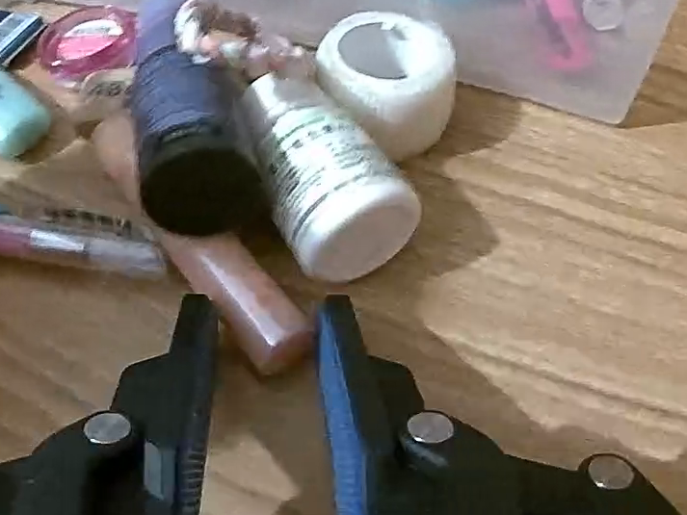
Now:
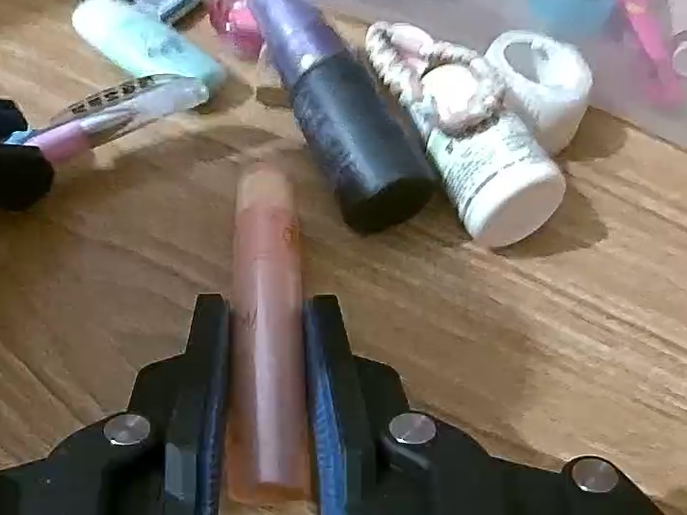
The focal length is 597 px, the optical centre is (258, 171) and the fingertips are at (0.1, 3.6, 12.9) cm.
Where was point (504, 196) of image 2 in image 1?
[336, 226]
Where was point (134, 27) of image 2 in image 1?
out of view
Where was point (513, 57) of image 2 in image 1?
[354, 46]
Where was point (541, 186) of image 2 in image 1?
[384, 209]
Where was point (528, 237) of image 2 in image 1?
[378, 270]
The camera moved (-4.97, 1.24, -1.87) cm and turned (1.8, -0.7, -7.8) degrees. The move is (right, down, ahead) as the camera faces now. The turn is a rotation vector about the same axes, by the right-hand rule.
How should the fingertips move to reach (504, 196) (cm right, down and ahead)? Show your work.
In image 1: (336, 226)
Lens distortion: too large to triangulate
Estimated depth ~ 13.8 cm
Right of the camera ~ 6.1 cm
Down from the camera ~ 0.6 cm
Offset = (right, down, depth) - fingertips = (6.1, 0.6, 13.8) - (0.1, 3.6, 12.9) = (6.0, -3.0, 0.9) cm
Between the fingers? no
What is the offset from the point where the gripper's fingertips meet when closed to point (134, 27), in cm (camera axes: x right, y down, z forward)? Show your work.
In image 1: out of view, so can't triangulate
Estimated depth ~ 20.8 cm
Right of the camera ~ -4.5 cm
Down from the camera ~ -5.2 cm
Offset = (right, down, depth) - fingertips = (-4.5, -5.2, 20.8) - (0.1, 3.6, 12.9) = (-4.6, -8.8, 7.9) cm
Between the fingers? no
